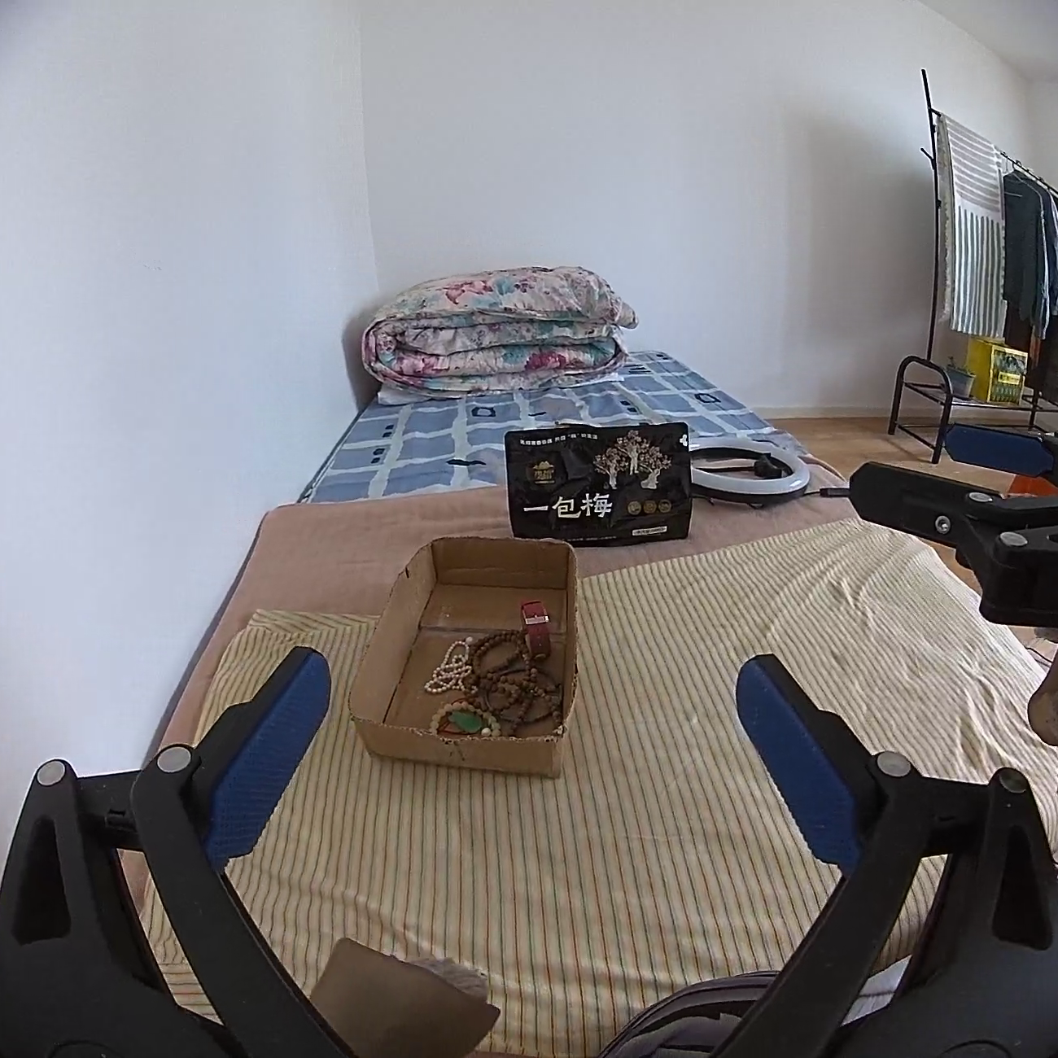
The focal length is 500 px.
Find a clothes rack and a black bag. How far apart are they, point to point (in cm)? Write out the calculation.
Clothes rack: at (935, 391), depth ≈ 156.9 cm
Black bag: at (578, 483), depth ≈ 63.0 cm
Gap across the image ≈ 174.3 cm
Depth gap = 156.9 - 63.0 = 93.9 cm
Straight-line distance = √(gap across the image² + depth gap²) = √(174.3² + 93.9²) = 198.0 cm
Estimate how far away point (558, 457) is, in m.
0.62
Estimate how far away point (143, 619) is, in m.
0.41
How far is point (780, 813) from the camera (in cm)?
30.0
